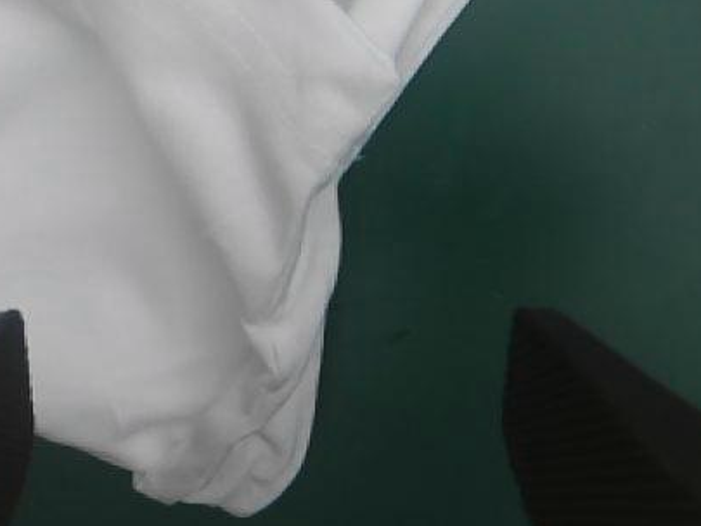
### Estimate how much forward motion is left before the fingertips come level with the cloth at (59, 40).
12.3 cm

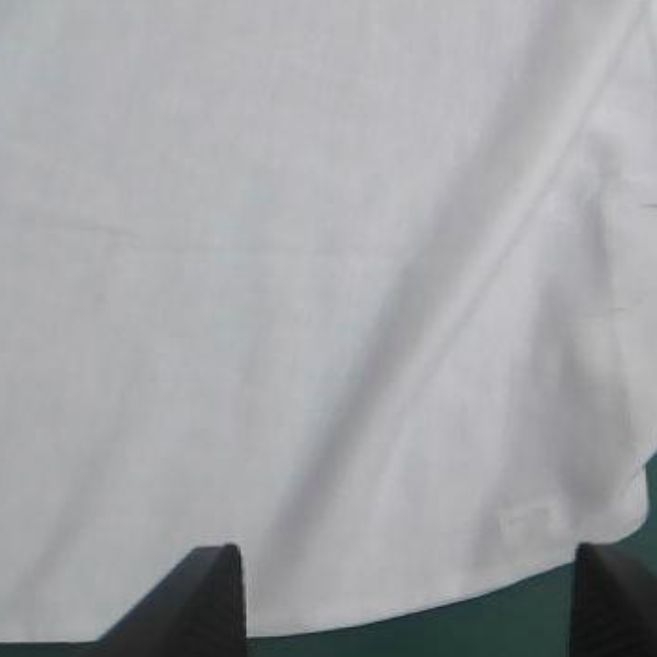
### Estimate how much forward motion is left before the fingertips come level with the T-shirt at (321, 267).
21.0 cm

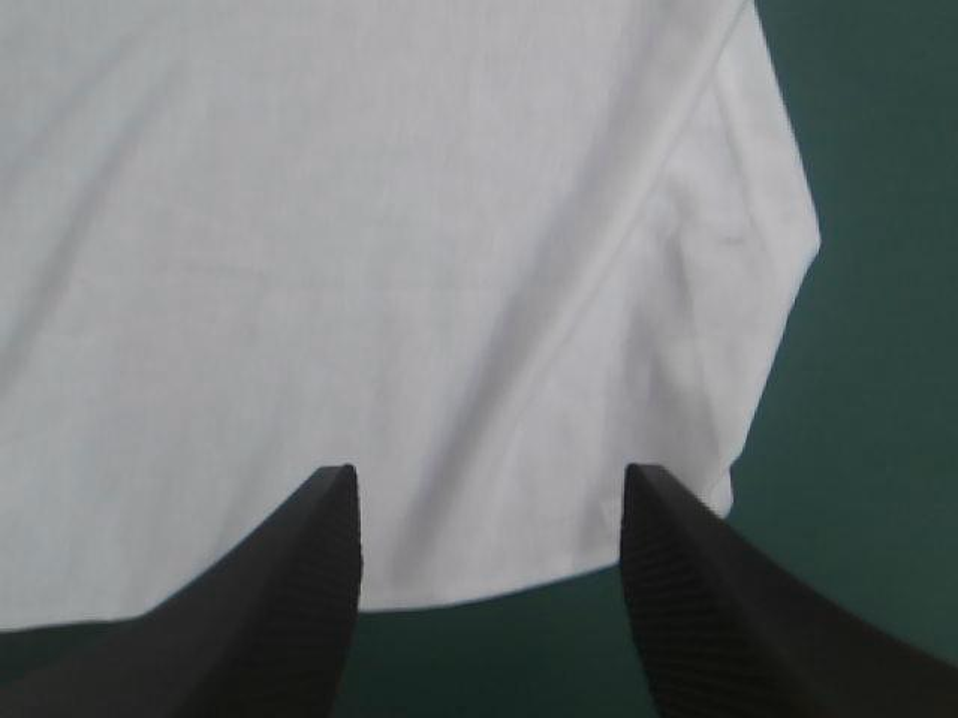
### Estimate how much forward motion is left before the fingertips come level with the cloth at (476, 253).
18.9 cm

